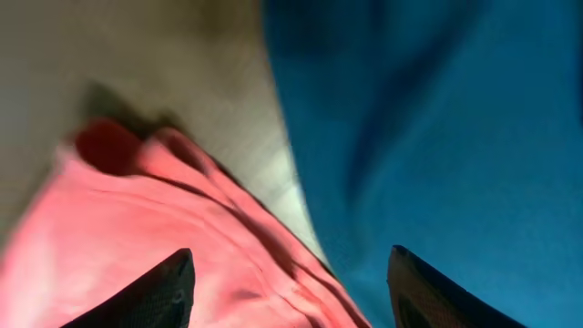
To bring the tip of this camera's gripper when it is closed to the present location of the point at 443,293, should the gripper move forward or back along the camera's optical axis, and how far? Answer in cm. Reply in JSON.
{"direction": "back", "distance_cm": 3.1}

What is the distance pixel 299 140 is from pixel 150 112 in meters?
0.073

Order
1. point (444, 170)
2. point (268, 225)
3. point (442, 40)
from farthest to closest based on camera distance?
point (268, 225), point (444, 170), point (442, 40)

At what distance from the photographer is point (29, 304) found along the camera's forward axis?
22.8cm

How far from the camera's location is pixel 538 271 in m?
0.162

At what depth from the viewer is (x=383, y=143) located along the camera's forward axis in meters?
0.135

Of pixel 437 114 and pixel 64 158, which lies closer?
pixel 437 114

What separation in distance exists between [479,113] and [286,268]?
0.432ft

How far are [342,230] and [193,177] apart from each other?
85 millimetres

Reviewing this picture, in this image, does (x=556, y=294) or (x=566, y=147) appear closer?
(x=566, y=147)

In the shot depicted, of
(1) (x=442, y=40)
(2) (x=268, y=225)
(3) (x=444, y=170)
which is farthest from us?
(2) (x=268, y=225)

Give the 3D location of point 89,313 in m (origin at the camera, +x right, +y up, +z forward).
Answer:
(-0.039, -0.030, 0.058)

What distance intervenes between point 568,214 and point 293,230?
0.451ft

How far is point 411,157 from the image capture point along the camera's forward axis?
0.450 ft

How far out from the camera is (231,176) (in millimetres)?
155

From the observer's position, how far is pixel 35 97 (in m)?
0.146

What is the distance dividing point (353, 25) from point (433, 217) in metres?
0.103

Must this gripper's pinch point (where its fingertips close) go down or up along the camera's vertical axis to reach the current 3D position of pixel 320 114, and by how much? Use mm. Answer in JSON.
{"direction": "up", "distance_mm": 57}

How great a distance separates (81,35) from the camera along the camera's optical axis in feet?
0.424

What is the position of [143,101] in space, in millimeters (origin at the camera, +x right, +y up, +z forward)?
(-70, 29, 141)

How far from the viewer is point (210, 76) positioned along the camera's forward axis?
13.2 cm

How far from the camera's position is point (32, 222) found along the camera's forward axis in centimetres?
18.7

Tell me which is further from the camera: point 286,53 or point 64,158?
point 64,158

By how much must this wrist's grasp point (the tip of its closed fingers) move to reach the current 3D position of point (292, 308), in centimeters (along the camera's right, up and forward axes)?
(0.3, -6.4, 10.4)

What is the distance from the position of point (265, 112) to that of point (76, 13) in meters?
0.091

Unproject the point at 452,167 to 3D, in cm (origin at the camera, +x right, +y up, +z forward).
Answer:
(7.7, -0.2, 13.8)

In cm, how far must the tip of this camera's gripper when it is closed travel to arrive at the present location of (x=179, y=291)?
3.3
